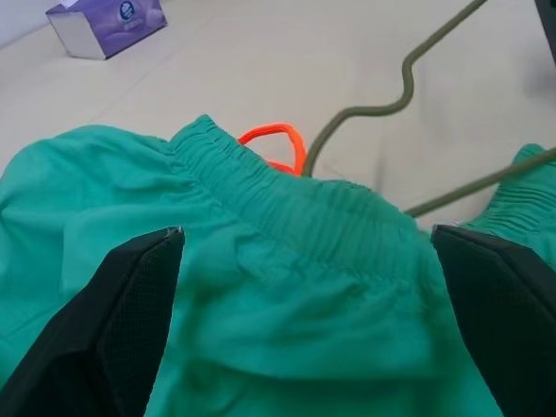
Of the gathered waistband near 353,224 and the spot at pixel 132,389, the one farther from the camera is the gathered waistband near 353,224.
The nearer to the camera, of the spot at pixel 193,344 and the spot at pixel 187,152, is the spot at pixel 193,344.
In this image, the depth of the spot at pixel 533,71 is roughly 279 millimetres.
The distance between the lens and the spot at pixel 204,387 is 106 millimetres.
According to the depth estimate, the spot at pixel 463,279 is 88 millimetres from the camera.
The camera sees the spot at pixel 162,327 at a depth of 86 millimetres.
